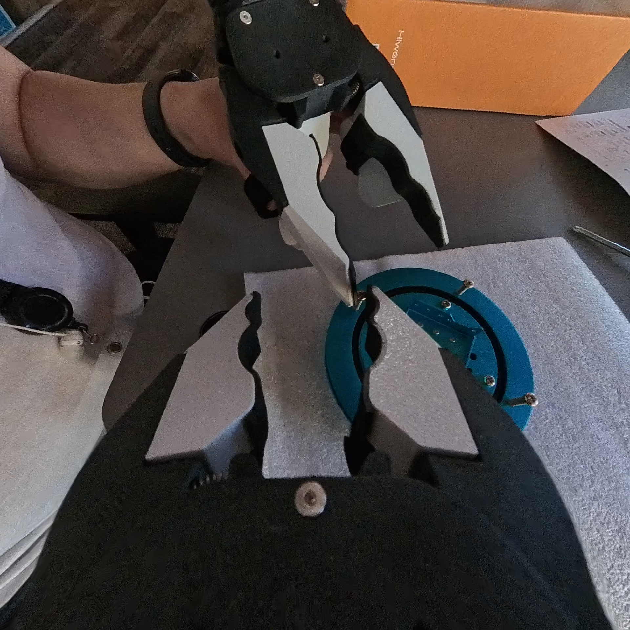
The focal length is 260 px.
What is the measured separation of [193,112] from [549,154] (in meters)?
0.36

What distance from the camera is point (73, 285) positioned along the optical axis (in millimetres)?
203

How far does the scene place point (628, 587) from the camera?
13.7cm

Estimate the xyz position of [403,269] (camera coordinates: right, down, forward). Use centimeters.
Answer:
(6.1, -3.1, 18.2)

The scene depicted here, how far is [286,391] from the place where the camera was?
6.75 inches

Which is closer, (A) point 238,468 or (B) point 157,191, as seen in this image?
(A) point 238,468

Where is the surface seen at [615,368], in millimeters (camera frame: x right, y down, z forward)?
(213, 38, 187)

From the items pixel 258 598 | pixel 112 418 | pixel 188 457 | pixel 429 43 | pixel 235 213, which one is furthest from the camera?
pixel 429 43

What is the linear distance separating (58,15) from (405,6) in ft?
10.35

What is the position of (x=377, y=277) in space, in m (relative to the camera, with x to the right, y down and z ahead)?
(0.042, -0.026, 0.180)

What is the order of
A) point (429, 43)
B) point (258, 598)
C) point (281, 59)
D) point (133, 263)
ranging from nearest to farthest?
point (258, 598), point (281, 59), point (429, 43), point (133, 263)

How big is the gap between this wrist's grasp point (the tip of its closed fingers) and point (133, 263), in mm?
329

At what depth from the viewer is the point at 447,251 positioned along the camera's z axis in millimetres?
226

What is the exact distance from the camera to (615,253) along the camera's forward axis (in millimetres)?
235

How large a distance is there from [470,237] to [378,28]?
0.22 m

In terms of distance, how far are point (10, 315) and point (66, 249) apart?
72mm

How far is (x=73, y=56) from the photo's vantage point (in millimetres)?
1678

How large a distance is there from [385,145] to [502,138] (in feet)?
0.80

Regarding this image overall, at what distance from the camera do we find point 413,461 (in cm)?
6.3

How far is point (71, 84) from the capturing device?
0.779ft

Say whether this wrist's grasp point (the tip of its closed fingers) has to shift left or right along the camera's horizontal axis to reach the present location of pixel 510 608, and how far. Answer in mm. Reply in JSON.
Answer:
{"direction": "right", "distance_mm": 30}

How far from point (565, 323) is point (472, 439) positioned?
20.6 centimetres

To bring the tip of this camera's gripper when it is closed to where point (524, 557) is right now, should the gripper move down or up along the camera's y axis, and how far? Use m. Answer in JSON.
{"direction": "down", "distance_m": 0.055}

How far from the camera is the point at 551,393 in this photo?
0.583ft

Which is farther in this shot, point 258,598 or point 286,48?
point 286,48

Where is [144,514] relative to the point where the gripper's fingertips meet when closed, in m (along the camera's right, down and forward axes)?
(-0.032, 0.052, -0.102)

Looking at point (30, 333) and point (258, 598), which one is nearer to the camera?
point (258, 598)
